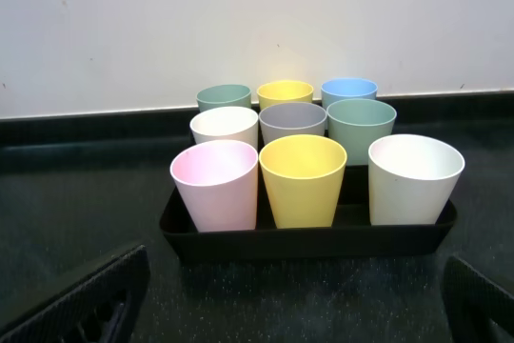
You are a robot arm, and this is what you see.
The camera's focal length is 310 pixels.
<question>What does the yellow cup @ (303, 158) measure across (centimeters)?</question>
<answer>About 6.6 cm.</answer>
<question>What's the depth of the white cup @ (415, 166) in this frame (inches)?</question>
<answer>Roughly 11.6 in from the viewpoint.</answer>
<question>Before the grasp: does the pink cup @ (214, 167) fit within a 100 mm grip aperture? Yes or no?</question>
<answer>Yes</answer>
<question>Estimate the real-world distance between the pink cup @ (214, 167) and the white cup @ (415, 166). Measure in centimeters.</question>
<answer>Somewhere around 19.7 cm.</answer>
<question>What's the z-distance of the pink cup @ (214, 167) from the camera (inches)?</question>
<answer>Looks like 12.3 in.</answer>
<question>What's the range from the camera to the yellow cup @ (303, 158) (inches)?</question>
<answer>I'd estimate 12.5 in.</answer>
